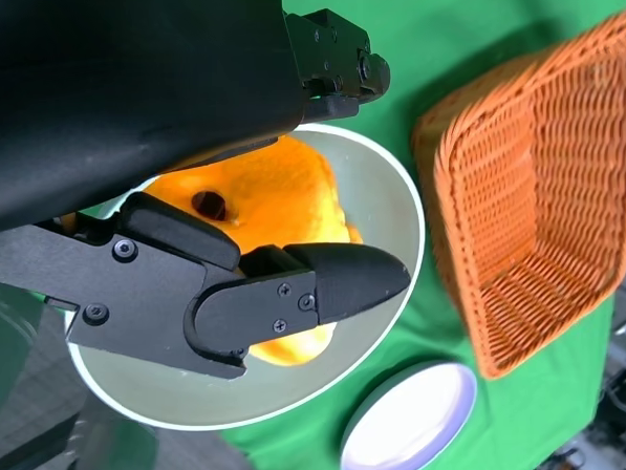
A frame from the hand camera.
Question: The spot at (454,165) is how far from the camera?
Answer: about 25.4cm

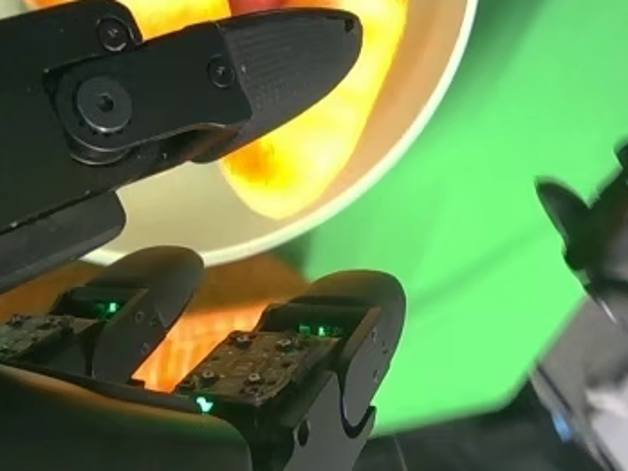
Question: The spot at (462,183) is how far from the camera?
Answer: about 50.0cm

